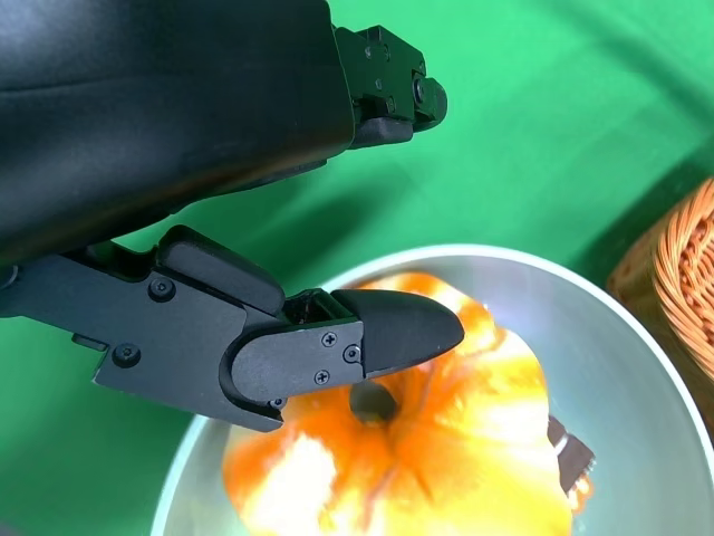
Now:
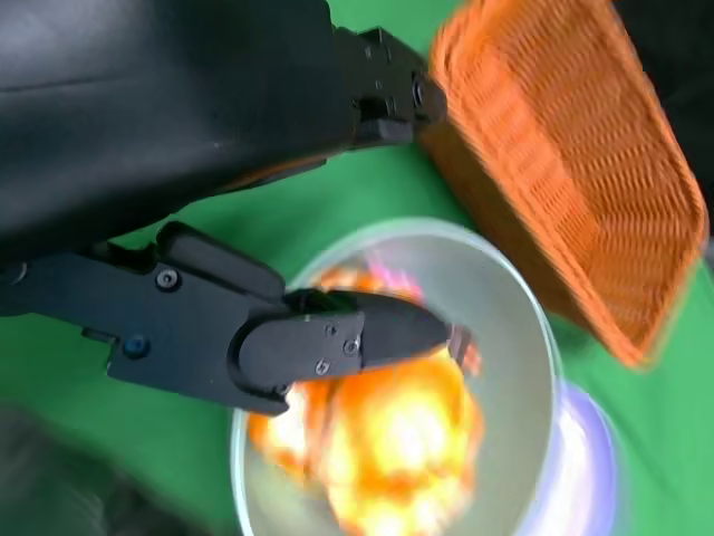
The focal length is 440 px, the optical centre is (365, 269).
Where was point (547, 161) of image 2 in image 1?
out of view
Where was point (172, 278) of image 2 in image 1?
on the gripper
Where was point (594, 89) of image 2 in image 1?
out of view
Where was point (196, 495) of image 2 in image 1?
out of view
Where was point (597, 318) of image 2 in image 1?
out of view
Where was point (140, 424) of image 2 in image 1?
out of view
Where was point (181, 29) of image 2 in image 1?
on the gripper
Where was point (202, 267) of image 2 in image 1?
on the gripper
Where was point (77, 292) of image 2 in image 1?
on the gripper
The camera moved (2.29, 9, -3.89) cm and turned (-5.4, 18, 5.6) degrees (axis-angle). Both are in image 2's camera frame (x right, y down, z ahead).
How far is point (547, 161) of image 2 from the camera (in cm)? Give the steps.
Same point in image 1: out of view, so can't triangulate
Depth ≈ 40.1 cm
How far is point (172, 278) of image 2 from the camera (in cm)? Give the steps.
Same point in image 1: it moves with the camera, so can't triangulate
Depth ≈ 9.6 cm
